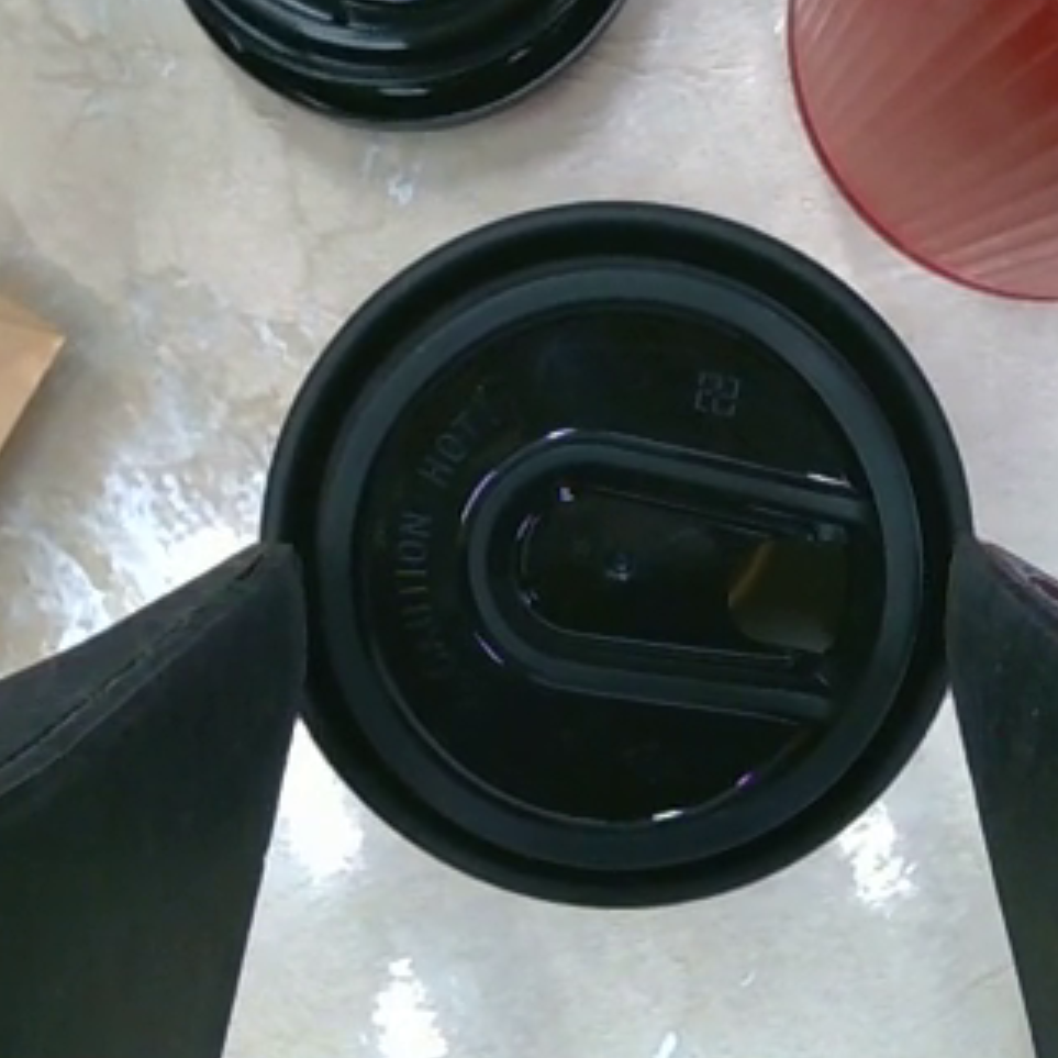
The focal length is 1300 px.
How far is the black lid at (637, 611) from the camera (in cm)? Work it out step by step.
True size ~ 8.2 cm
Opposite edges: (554, 213), (697, 893)
Size in the image = sqrt((697 - 554)**2 + (893 - 213)**2) = 695 px
Distance from the camera = focal length * true size / size in the image = 1300 * 8.2 / 695 = 15.3 cm
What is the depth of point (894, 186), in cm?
22.2
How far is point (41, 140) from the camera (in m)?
0.253
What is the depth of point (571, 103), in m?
0.254
